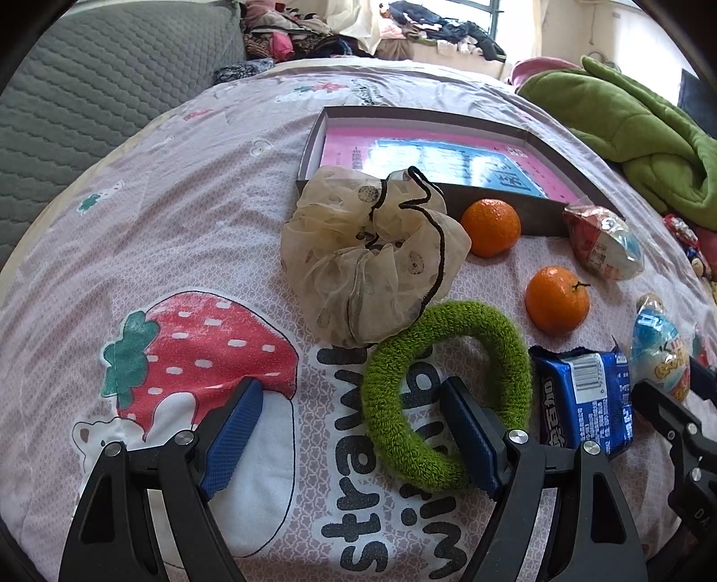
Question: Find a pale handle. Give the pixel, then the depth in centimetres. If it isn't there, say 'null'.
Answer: null

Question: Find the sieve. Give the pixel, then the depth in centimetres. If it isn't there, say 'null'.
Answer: null

